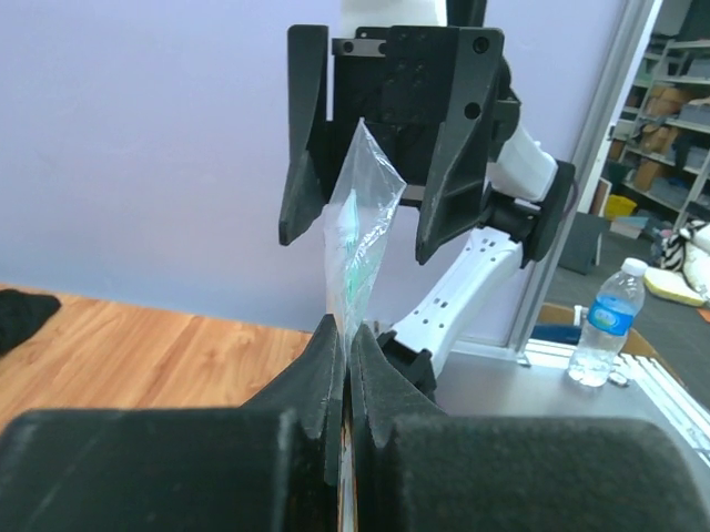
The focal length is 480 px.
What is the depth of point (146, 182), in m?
0.765
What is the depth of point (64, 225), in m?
0.799
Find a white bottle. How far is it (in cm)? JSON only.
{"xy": [619, 299], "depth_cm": 74.6}
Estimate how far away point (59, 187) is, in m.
0.773
